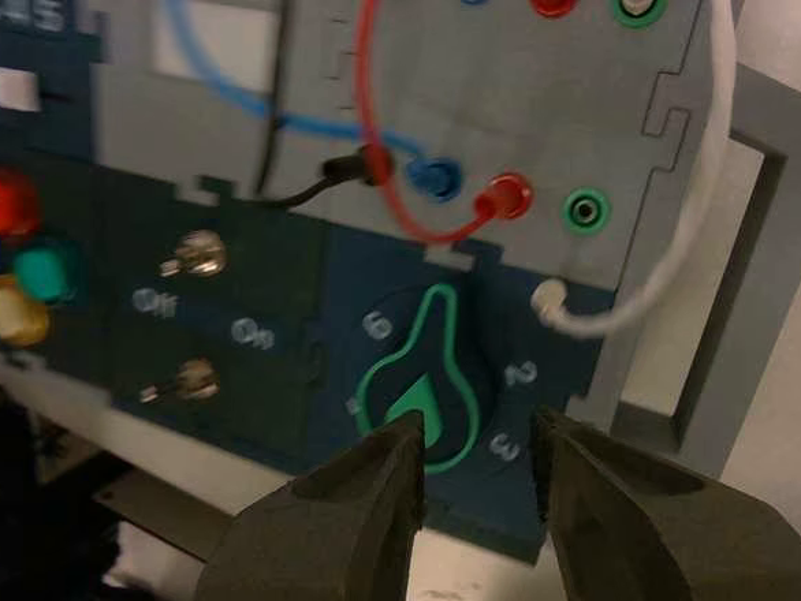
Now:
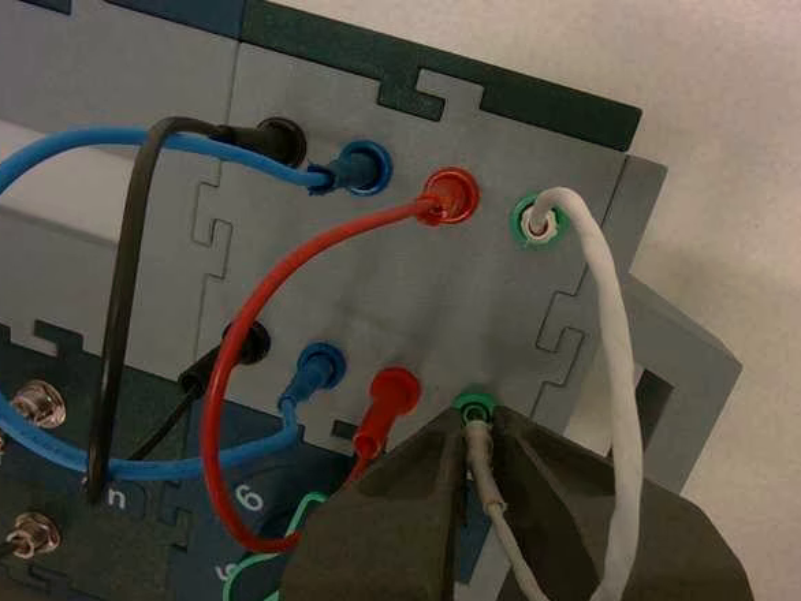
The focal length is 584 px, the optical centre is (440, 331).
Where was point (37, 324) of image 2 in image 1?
[198, 178]
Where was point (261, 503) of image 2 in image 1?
[390, 328]
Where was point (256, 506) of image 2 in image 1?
[385, 332]
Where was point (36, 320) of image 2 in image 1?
[197, 175]
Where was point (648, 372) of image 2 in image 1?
[760, 148]
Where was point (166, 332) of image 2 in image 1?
[303, 169]
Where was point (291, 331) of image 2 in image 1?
[411, 152]
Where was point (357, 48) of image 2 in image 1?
out of view
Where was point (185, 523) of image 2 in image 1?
[321, 358]
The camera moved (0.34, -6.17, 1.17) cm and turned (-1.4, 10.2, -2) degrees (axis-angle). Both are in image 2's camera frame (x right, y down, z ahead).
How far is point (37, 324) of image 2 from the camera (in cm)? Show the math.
Match in image 1: (198, 178)
Lens distortion: small
Without the rotation = (198, 178) rotated by (1.4, -10.2, 2) degrees = (69, 136)
Disparity in y = 136 - 324 = -188 px
Pixels from centre = 136 - 331 = -195 px
Depth = (focal length × move down - pixels from centre × move ahead) / disparity = (584 × (-6.17) - (-195) × 1.17) / (-188) = (-3603.28 - (-228.15)) / (-188) = -3375.13 / (-188) = 18.0 cm
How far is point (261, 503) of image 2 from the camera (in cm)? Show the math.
Match in image 1: (390, 328)
Lens distortion: small
Without the rotation = (390, 328) rotated by (1.4, -10.2, 2) degrees = (283, 310)
Disparity in y = 310 - 503 = -193 px
Pixels from centre = 310 - 331 = -21 px
Depth = (focal length × move down - pixels from centre × move ahead) / disparity = (584 × (-6.17) - (-21) × 1.17) / (-193) = (-3603.28 - (-24.57)) / (-193) = -3578.71 / (-193) = 18.5 cm
